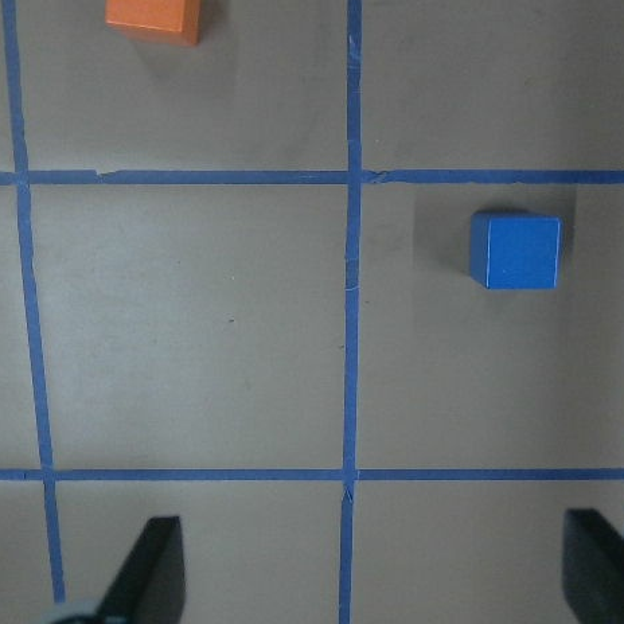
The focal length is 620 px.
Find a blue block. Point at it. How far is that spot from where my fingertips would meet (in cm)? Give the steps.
Where the fingertips would meet: at (369, 528), depth ≈ 16.0 cm
Blue block: at (513, 244), depth ≈ 42.2 cm
Ahead = object depth − fingertip depth = 42.2 − 16.0 = 26.2 cm
Right of the fingertips ≈ 11.7 cm
Down from the fingertips ≈ -9.8 cm
Distance = √(ahead² + right² + down²) = √(26.2² + 11.7² + (-9.8)²) = 30.3 cm
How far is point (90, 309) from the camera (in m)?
0.481
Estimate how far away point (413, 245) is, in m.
0.472
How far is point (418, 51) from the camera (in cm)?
44.4
